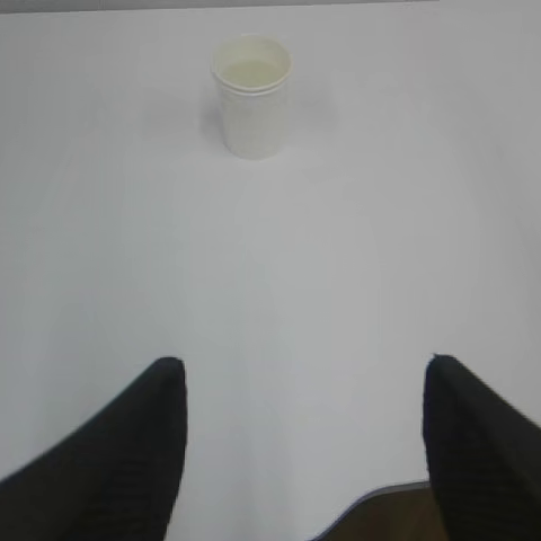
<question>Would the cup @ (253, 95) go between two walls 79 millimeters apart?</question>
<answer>yes</answer>
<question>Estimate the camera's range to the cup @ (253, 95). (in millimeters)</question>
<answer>441 millimeters</answer>
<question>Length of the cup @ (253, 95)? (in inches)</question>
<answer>4.1 inches</answer>
